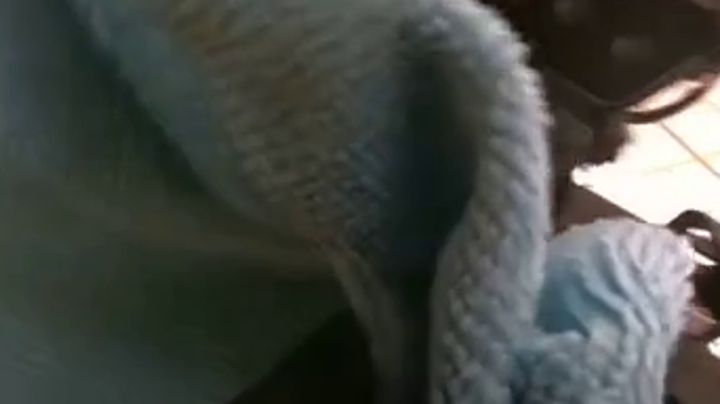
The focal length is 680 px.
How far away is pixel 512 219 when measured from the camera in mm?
73

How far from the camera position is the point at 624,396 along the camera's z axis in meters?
0.067

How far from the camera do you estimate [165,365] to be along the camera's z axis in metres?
0.119

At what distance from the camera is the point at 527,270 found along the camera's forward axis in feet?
0.238

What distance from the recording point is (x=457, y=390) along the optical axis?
7.0 cm

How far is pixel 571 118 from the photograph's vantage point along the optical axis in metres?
0.178

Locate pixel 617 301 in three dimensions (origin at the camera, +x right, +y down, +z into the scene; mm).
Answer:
(28, 11, 71)

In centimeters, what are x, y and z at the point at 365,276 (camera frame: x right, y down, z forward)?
(0.1, 1.0, 9.0)

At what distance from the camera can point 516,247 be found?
0.239 ft

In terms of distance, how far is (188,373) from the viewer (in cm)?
11.7

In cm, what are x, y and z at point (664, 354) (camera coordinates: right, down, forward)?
(3.3, 1.6, 7.1)

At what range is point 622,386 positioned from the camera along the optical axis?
2.63 inches

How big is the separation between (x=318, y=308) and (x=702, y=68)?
11.8 centimetres
